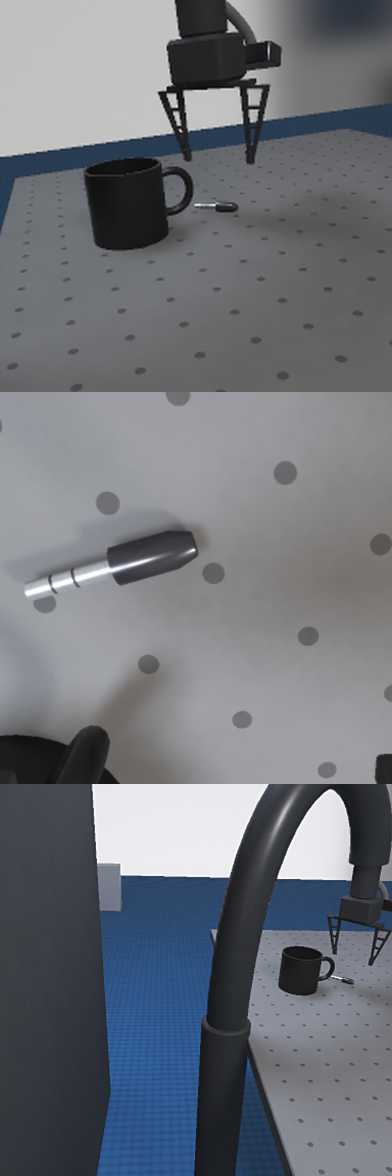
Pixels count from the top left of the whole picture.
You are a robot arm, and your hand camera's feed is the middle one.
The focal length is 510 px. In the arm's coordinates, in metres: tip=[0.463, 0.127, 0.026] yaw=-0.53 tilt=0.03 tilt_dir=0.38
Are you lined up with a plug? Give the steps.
Plug: at (122, 564)
Where the gripper would land: (208, 642)
Offset right in the image ≈ -0.025 m
Offset up in the image ≈ 0.033 m
Image right, in the arm's axes = (cos(yaw), sin(yaw)) = (cos(-0.53), sin(-0.53)) = (0.863, -0.506)
Image up, in the arm's axes = (-sin(yaw), cos(yaw)) = (0.506, 0.863)
Move = offset right × image right + offset up × image up = -0.025 × (0.863, -0.506) + 0.033 × (0.506, 0.863) = (-0.005, 0.041) m
New position = tip + move = (0.463, 0.127) + (-0.005, 0.041) = (0.458, 0.168) m
Distance to move = √((-0.005)² + 0.041²) = 0.041 m
Lined up (within 0.02 m)? 0.041 ≥ 0.02, so no
